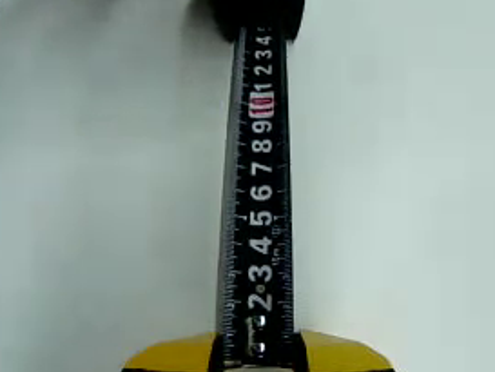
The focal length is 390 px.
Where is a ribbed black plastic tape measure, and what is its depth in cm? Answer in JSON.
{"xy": [256, 274], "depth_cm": 12.0}
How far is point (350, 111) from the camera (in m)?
0.171
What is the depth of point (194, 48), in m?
0.198
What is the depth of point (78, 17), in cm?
22.3
